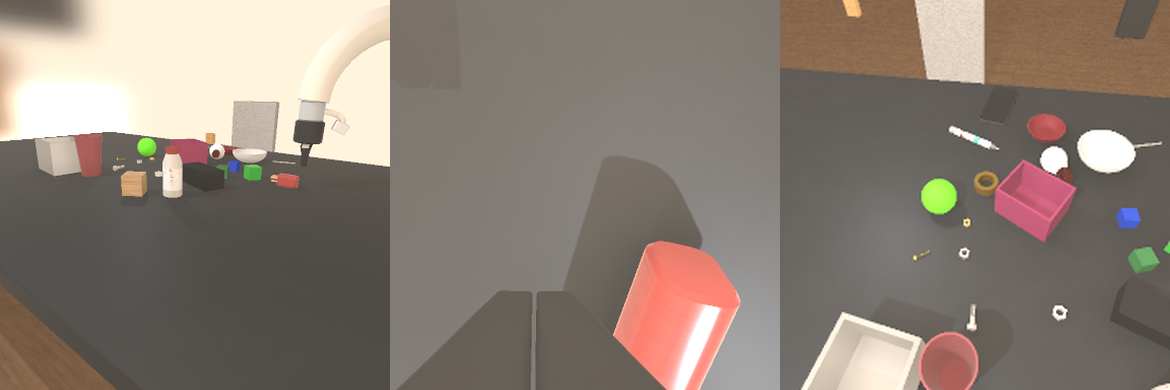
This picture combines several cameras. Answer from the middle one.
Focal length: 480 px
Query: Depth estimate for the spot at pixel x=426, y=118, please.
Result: about 132 mm
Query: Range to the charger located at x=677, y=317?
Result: about 127 mm
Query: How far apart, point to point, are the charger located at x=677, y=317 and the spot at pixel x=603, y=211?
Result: about 38 mm
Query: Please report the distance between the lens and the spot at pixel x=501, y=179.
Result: about 141 mm
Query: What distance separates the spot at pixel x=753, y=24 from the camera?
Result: about 131 mm
